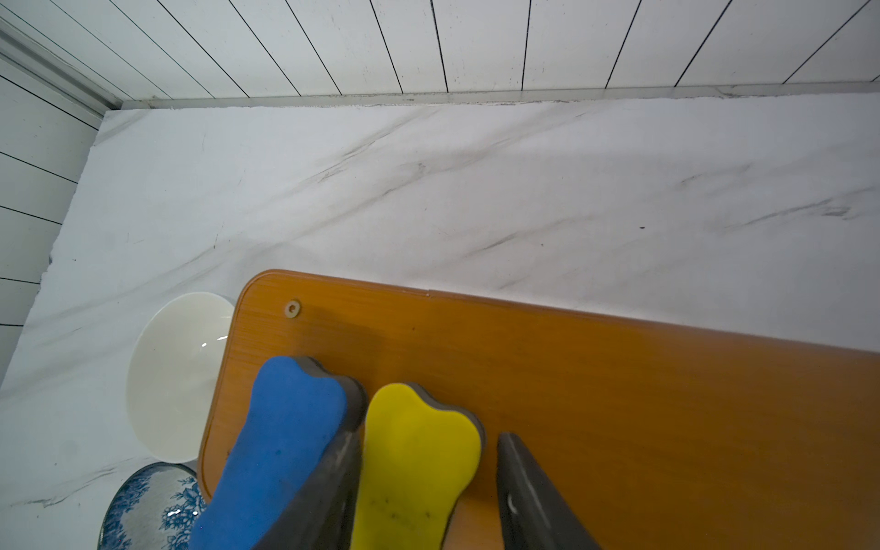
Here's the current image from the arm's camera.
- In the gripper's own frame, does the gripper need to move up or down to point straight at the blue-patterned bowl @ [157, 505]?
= down
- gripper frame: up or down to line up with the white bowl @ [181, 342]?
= down
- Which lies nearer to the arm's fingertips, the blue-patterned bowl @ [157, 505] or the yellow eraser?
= yellow eraser
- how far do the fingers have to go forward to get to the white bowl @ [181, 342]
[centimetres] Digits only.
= 15.6
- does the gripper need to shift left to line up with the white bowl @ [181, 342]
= Yep
